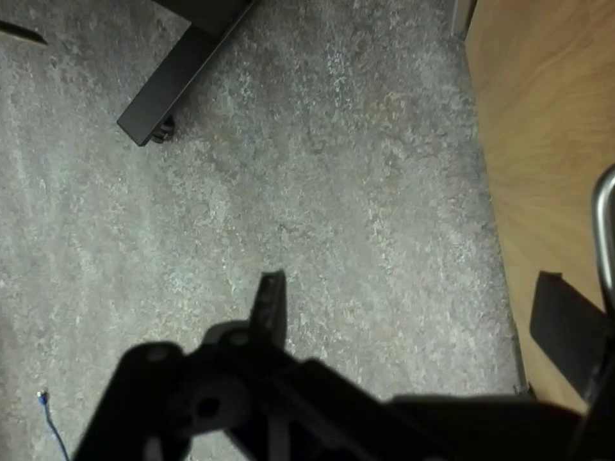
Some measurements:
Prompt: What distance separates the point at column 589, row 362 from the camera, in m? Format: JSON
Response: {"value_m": 0.126}

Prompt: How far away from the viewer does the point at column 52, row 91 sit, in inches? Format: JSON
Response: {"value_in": 41.6}

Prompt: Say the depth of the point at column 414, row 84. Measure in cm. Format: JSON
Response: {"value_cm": 85.7}

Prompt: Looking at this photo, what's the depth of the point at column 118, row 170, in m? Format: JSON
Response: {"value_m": 1.043}

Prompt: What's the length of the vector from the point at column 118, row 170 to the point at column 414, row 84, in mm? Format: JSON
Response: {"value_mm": 653}

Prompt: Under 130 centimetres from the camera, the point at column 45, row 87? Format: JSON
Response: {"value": true}

